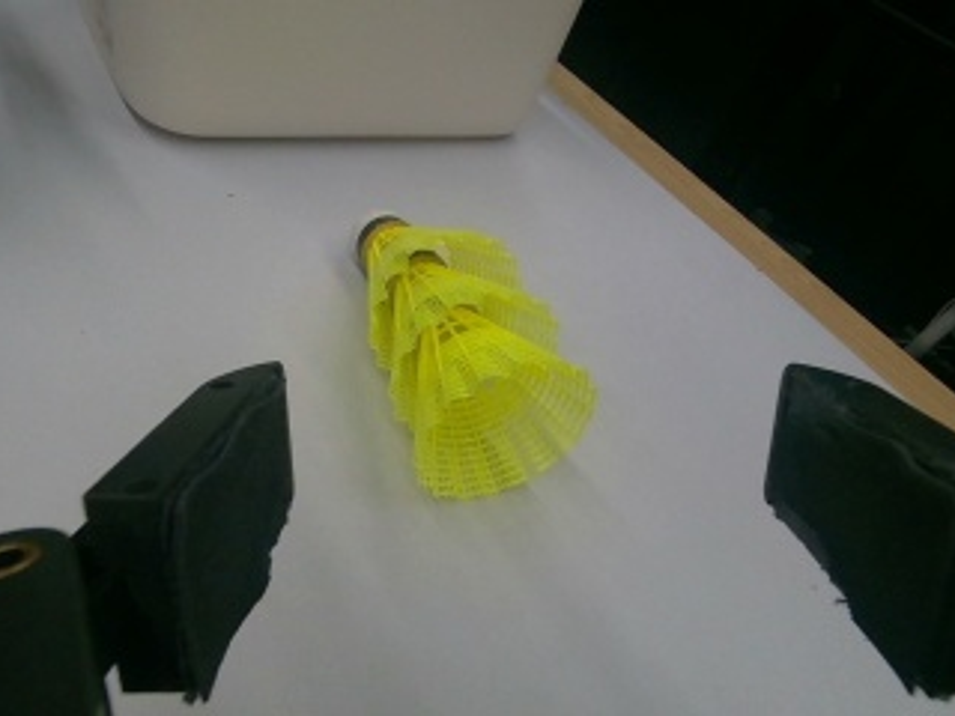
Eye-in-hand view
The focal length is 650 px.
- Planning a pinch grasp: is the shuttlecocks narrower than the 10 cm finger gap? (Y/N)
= Y.
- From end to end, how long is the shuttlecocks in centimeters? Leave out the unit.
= 10.2
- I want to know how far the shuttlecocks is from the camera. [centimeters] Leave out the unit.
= 20.3
